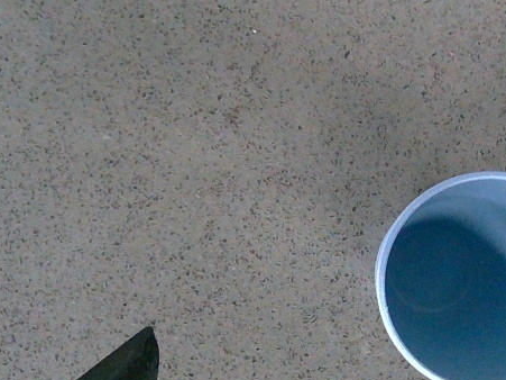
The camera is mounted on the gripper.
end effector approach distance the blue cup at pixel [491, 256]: 13 cm
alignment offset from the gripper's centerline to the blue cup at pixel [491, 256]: Right by 10 cm / down by 6 cm
